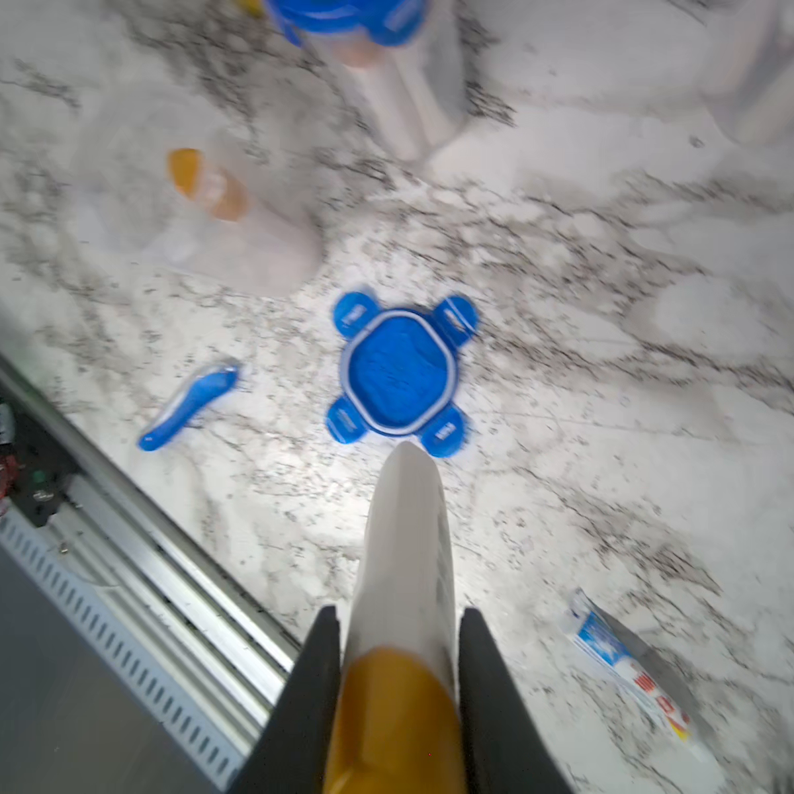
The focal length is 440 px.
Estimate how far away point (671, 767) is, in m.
0.27
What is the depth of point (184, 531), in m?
0.38
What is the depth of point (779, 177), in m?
0.26
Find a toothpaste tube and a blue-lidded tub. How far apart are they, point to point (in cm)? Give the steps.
Toothpaste tube: at (586, 626), depth ~ 27.7 cm
Blue-lidded tub: at (401, 349), depth ~ 32.1 cm
Gap in the image plane ~ 20.2 cm
Depth gap = 32.1 - 27.7 = 4.4 cm
Straight-line distance = sqrt(gap in the image plane**2 + depth gap**2) = sqrt(20.2**2 + 4.4**2) = 20.7 cm
